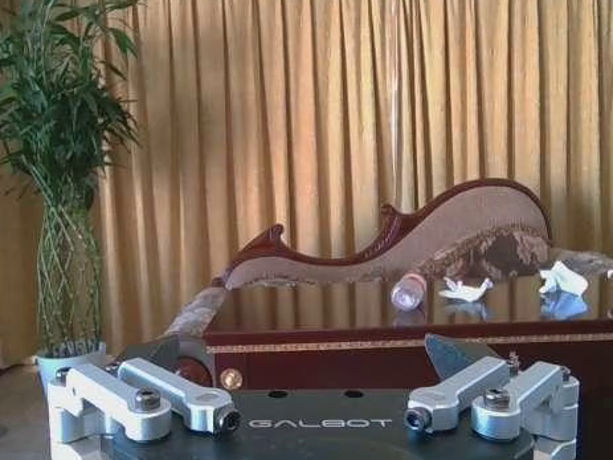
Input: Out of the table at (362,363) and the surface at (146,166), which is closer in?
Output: The table at (362,363) is nearer.
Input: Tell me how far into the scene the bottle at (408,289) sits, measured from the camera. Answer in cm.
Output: Approximately 114.3 cm.
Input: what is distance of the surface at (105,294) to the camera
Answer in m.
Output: Roughly 3.164 m from the viewpoint.
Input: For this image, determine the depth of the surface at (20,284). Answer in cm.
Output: Close to 315.2 cm.
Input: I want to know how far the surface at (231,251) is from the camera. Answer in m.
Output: I'd estimate 3.178 m.
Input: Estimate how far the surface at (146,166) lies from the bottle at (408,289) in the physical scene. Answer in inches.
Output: Estimated: 93.5 in.
